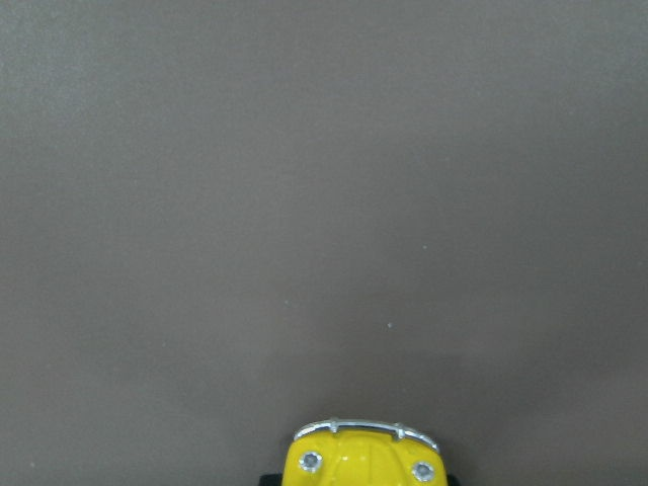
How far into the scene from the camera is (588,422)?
0.159m

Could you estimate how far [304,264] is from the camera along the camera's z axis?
6.20 inches

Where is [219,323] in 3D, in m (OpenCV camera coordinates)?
(-0.035, 0.026, 0.157)

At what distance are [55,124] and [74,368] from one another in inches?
3.21

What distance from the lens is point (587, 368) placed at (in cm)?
15.9

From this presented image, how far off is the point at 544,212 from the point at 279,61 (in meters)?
0.102

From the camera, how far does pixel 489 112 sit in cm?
15.8

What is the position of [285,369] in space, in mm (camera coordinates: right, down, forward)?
(-13, 42, 158)

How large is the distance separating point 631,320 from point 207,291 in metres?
0.144

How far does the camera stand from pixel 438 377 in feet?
0.520

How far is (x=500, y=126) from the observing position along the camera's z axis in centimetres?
15.8

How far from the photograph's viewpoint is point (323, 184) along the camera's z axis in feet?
0.516

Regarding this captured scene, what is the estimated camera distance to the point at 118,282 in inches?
6.17

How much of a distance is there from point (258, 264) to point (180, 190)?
3.6cm

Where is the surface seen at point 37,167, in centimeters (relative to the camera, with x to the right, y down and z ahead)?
(-9.5, -2.6, 15.6)

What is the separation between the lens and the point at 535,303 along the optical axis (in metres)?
0.159

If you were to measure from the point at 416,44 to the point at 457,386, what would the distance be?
0.116m

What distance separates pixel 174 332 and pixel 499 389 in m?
0.111
